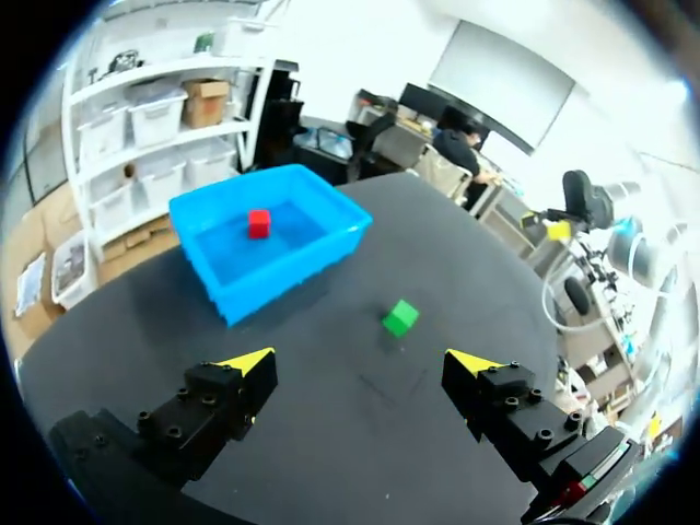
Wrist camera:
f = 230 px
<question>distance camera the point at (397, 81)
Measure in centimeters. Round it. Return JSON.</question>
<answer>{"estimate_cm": 220}</answer>
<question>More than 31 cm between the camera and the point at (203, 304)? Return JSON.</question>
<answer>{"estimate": false}</answer>
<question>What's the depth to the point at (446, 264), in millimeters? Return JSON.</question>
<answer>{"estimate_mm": 447}</answer>
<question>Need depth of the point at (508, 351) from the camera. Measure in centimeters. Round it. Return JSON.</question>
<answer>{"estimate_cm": 34}</answer>
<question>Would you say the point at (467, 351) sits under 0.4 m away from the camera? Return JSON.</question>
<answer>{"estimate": true}</answer>
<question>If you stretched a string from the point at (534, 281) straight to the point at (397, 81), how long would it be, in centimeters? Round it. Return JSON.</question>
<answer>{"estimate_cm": 289}</answer>
